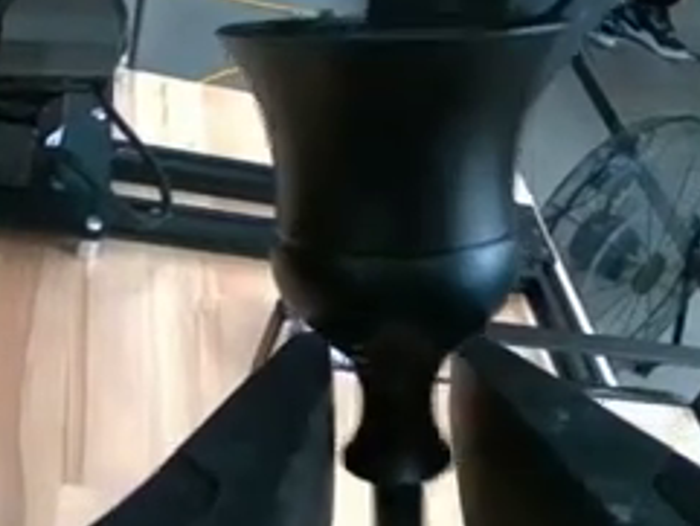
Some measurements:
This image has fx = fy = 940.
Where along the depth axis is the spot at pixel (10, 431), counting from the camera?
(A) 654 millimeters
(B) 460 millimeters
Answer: B
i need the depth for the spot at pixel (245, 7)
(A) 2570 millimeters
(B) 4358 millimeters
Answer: A
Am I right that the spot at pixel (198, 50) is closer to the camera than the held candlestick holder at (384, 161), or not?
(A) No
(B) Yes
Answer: A
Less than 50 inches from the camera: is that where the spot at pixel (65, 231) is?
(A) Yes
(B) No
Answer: A
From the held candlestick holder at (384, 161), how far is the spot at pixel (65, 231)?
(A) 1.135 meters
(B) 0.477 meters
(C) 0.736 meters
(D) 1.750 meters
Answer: B
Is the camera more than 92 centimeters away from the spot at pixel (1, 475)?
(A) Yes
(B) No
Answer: B
